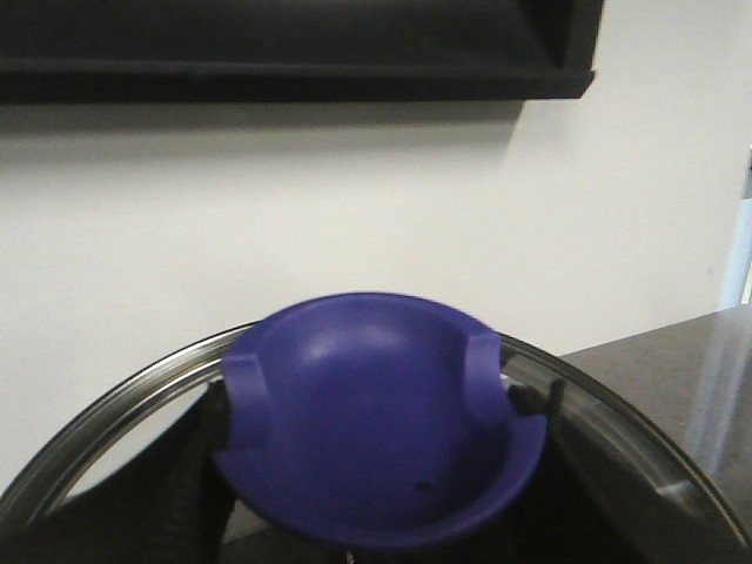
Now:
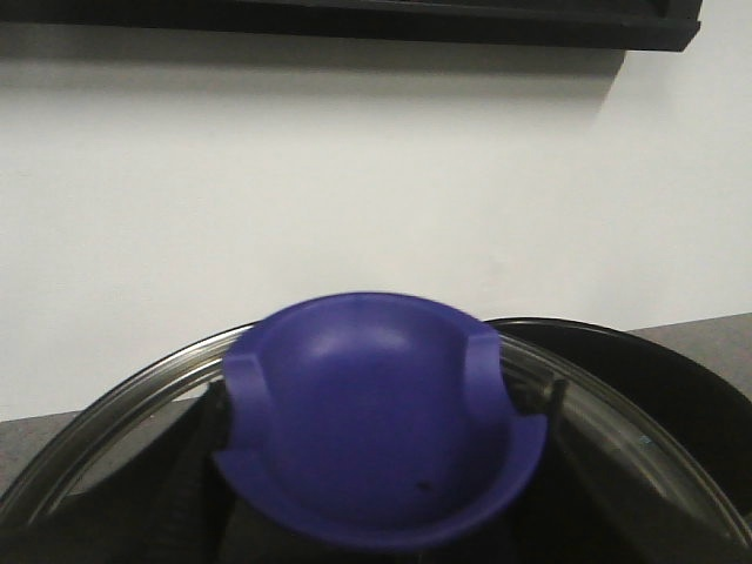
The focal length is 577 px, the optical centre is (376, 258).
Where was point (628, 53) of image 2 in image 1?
[526, 103]
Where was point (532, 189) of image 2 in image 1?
[448, 235]
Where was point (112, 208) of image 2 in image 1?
out of view
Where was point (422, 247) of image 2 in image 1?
hidden
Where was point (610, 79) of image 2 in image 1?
[512, 125]
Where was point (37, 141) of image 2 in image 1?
out of view
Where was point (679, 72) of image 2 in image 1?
[576, 113]
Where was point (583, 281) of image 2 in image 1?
[502, 319]
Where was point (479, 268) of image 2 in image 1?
hidden
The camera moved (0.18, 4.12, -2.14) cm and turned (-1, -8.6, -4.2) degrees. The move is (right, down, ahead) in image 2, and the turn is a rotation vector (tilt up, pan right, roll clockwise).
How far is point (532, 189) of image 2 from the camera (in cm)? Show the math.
Match in image 1: (448, 235)
Lens distortion: small
Corrected for the turn = (448, 235) rotated by (1, 8.6, 4.2) degrees = (540, 233)
Shift in y = 233 - 189 = 44 px
Pixels from centre = 233 - 258 = -25 px
Depth = (focal length · move down - pixels from centre · move ahead) / shift = (577 · 4.12 - (-25) · (-2.14)) / 44 = (2377.24 - 53.5) / 44 = 2323.74 / 44 = 52.8 cm
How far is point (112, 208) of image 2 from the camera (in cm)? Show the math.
Match in image 1: out of view, so can't triangulate
Depth ≈ 43.6 cm
